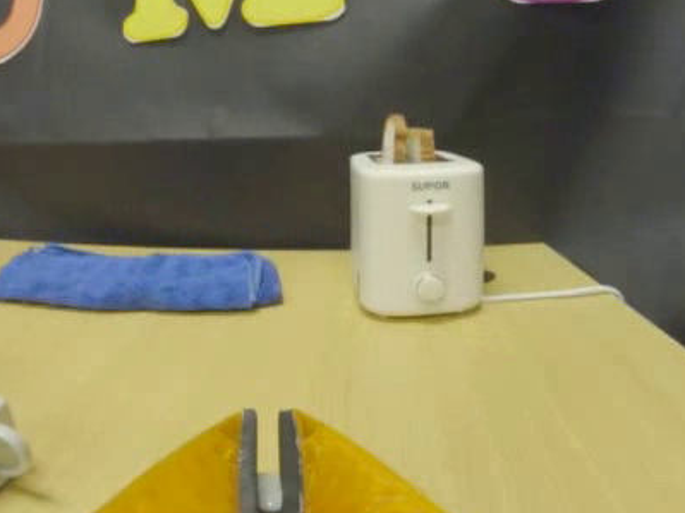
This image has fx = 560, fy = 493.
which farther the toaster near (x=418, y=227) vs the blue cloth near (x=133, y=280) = blue cloth
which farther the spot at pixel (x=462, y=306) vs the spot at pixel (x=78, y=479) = spot at pixel (x=462, y=306)
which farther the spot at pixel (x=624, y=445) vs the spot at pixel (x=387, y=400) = spot at pixel (x=387, y=400)
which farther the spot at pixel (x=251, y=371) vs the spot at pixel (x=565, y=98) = spot at pixel (x=565, y=98)
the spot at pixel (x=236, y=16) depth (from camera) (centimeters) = 70.9
